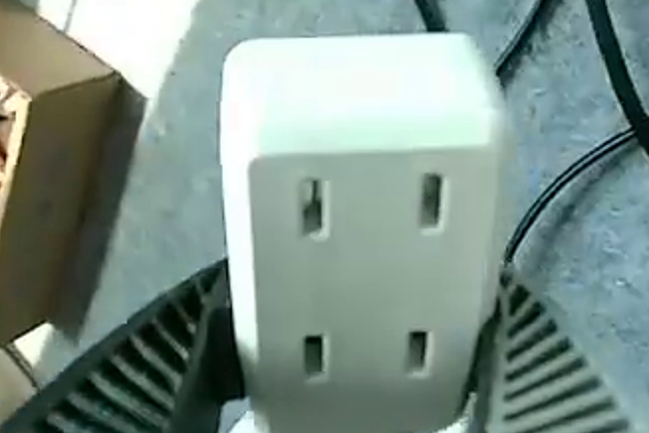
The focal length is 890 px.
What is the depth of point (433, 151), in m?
0.098
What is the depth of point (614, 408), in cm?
9.5
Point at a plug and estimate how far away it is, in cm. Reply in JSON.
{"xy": [364, 144], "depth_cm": 9.8}
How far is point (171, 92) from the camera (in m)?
0.380
